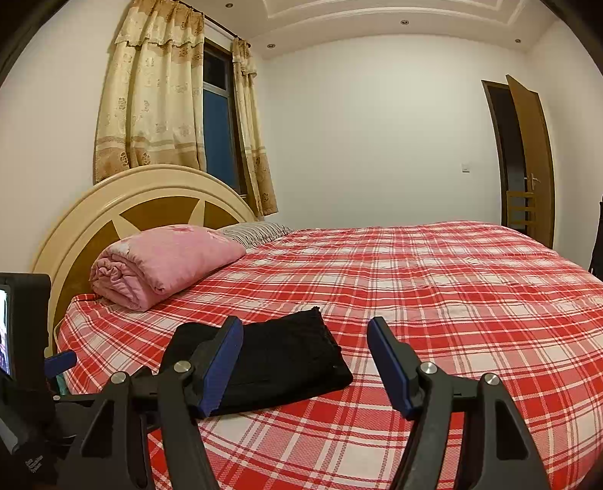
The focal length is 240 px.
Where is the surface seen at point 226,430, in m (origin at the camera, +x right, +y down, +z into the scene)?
(-0.097, 0.235, 0.220)

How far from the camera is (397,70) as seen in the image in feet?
6.142

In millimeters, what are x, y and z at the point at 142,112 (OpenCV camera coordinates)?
(-899, -768, 948)

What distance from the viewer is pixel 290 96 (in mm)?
2220

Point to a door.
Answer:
(529,160)

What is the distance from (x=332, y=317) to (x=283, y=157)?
7.053ft

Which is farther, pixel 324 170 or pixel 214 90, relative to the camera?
pixel 324 170

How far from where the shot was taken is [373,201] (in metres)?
2.194

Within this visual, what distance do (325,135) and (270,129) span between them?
0.611 metres

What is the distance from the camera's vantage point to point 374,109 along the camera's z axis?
2030mm

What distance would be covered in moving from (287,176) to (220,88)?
1.147 metres

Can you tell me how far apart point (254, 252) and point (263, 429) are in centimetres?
94.5

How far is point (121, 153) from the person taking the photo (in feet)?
2.883

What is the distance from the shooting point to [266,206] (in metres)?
2.032

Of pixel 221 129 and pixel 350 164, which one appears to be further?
pixel 350 164

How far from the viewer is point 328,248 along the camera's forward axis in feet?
3.484

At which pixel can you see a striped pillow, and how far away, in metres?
(255, 231), 1.354 metres

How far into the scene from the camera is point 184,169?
1.258 m

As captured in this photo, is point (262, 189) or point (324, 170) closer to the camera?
point (262, 189)
